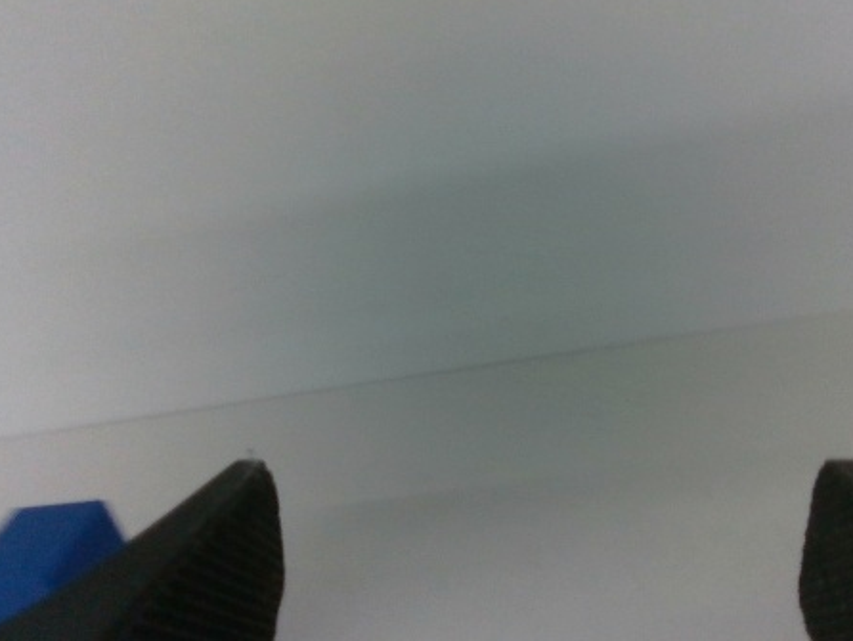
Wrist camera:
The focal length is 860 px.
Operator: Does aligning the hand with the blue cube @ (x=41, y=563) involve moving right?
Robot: no
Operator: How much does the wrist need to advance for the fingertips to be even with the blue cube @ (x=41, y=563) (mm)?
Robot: 210
